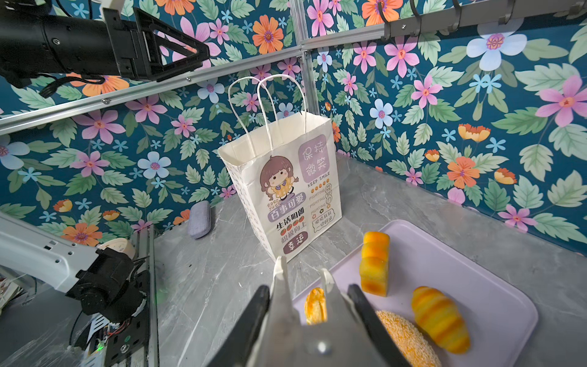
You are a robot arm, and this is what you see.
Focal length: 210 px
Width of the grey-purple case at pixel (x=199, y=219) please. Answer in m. 0.077
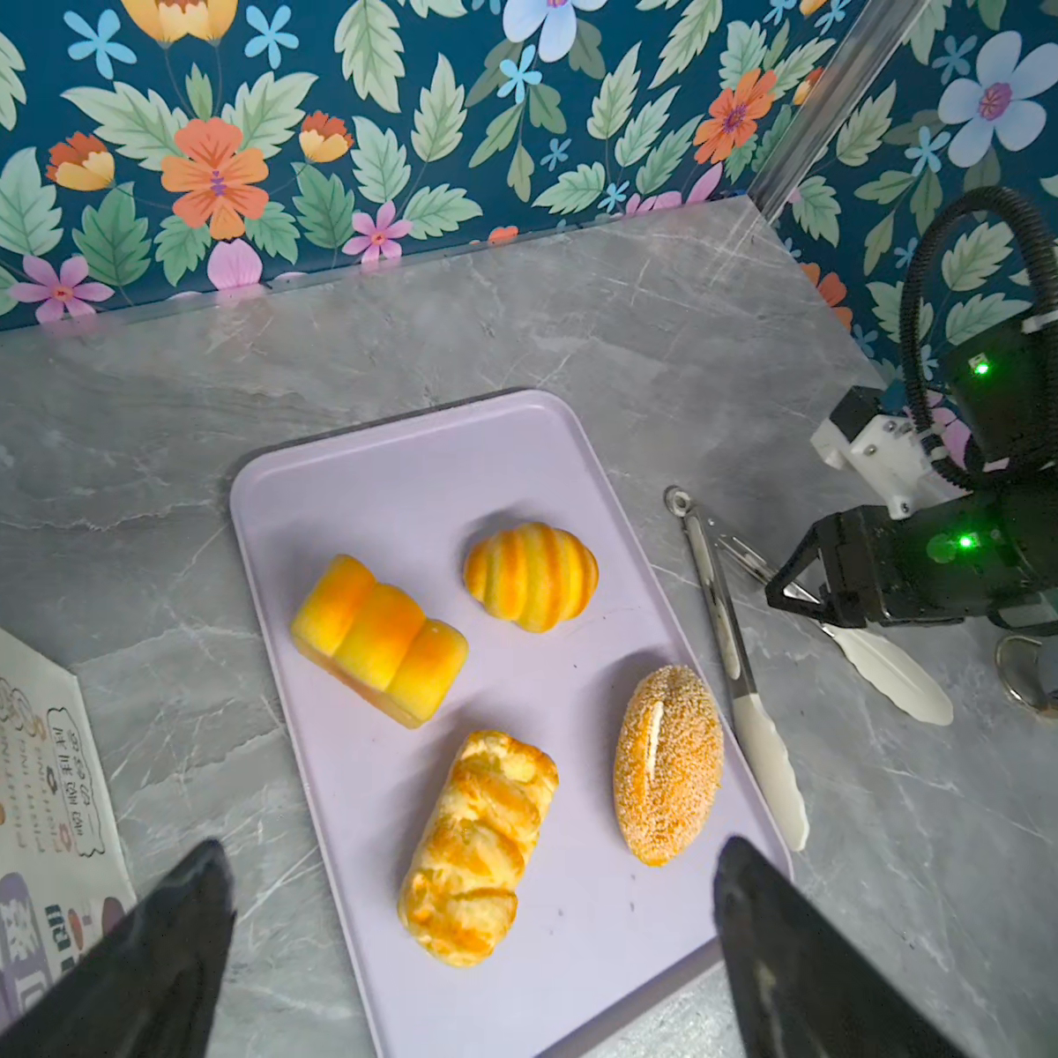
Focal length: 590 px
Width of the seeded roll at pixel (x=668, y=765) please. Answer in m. 0.064
